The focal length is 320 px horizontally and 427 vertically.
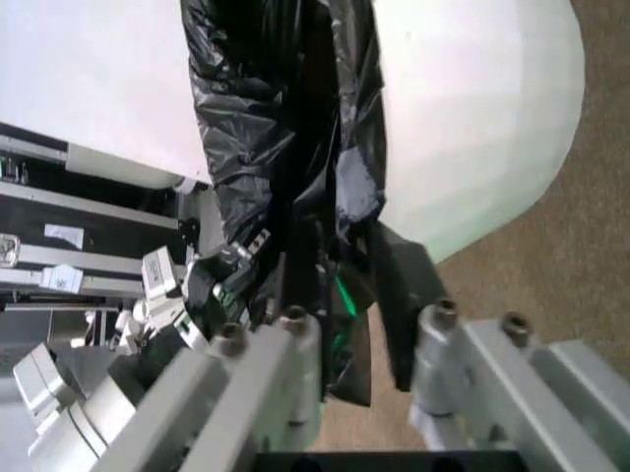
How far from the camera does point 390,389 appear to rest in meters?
0.582

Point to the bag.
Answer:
(340,344)
